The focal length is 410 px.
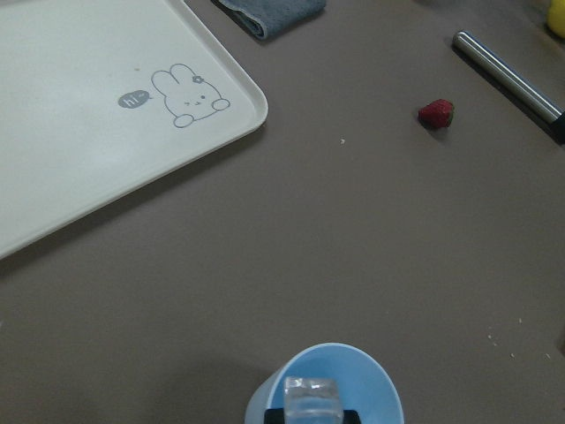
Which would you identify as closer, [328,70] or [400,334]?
[400,334]

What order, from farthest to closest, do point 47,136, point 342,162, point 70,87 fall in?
1. point 342,162
2. point 70,87
3. point 47,136

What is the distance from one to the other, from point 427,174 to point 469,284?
0.119 m

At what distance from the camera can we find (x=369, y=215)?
0.380m

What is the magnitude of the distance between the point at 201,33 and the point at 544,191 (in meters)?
0.423

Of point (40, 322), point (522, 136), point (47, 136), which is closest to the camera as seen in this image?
point (40, 322)

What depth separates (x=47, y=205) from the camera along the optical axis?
0.287m

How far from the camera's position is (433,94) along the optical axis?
1.623 feet

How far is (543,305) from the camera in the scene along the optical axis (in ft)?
1.318

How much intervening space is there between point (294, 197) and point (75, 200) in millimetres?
172

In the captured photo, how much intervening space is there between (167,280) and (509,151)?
42.7 cm

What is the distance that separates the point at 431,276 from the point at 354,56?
0.268 meters

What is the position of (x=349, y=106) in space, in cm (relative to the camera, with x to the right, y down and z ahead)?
(7.0, -11.5, 43.7)

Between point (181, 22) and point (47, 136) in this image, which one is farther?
point (181, 22)

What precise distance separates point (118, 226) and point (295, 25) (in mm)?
311

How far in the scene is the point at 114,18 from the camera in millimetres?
382

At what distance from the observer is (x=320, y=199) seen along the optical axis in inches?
14.55

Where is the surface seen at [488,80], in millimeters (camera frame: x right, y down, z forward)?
(275, -178, 547)

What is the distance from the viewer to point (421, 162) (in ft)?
1.424

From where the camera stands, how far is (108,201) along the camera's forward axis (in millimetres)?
300

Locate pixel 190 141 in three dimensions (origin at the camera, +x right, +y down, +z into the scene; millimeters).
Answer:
(-79, -62, 349)

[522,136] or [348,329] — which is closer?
[348,329]

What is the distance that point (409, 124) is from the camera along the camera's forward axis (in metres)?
0.456
